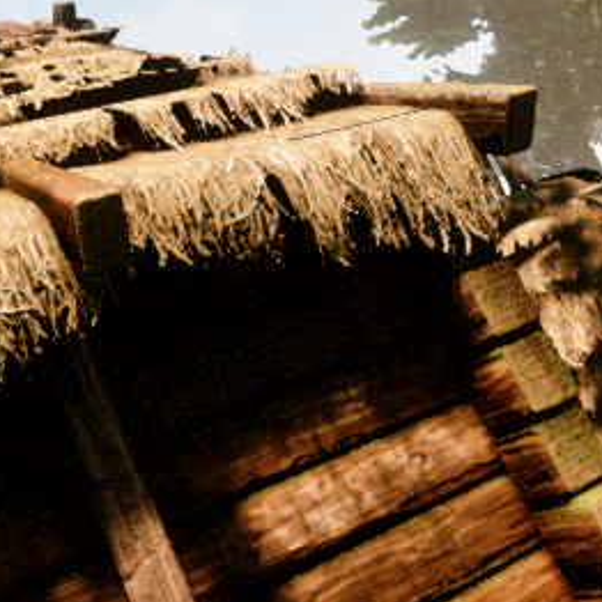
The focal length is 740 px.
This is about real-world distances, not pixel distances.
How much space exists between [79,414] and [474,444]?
1.87 m

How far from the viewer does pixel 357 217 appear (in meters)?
3.85

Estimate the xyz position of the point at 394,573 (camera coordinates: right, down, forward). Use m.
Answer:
(0.37, 1.17, 3.19)

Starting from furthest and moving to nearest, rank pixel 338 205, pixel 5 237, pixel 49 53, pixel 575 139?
pixel 575 139, pixel 49 53, pixel 338 205, pixel 5 237

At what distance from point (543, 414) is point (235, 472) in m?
1.42

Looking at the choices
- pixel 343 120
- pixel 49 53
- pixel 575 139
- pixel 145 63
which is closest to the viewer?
pixel 343 120

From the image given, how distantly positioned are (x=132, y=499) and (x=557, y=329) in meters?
3.80

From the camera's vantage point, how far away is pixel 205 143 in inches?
145

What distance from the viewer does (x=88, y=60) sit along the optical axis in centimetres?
520

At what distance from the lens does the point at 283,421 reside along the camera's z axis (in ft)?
10.7

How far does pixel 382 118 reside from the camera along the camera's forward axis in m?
3.75

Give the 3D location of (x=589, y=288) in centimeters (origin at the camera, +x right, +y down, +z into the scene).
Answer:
(198, -7, 568)

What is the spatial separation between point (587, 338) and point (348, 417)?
105 inches

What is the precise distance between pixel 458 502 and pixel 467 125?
178cm

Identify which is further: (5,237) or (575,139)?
(575,139)

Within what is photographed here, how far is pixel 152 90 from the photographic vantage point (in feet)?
14.5

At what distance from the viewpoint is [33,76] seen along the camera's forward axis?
493 cm

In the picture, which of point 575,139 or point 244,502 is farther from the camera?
point 575,139

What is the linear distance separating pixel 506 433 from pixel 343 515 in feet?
3.00

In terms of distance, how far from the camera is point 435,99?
389 cm

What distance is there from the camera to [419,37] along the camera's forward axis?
75775 millimetres

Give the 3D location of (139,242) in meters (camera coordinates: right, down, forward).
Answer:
(-0.65, -0.23, 2.85)

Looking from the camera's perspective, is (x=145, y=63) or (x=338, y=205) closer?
(x=338, y=205)
